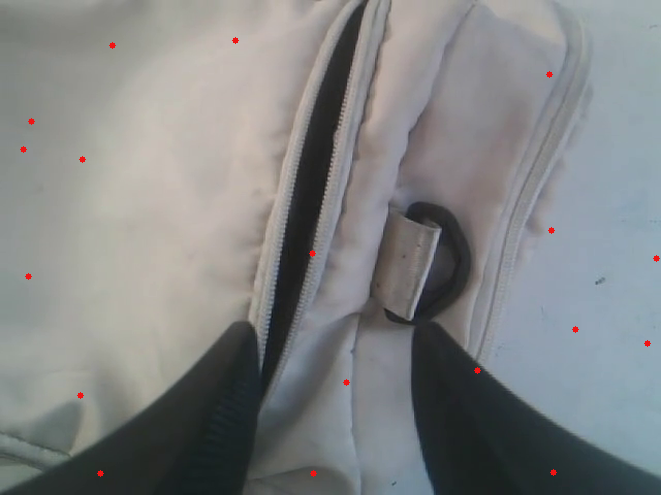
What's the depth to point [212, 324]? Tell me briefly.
Close to 0.180 m.
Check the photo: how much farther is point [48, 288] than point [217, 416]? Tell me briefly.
Estimated 0.150 m.
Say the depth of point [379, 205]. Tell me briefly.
I'd estimate 0.184 m.
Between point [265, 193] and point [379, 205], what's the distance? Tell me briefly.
roughly 0.041 m
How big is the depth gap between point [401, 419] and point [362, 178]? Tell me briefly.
0.027 m behind.
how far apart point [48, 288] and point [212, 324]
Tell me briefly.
Around 0.100 m, point to point.
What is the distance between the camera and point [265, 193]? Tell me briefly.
0.179 m, roughly.
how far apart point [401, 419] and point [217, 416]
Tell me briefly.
~0.138 m
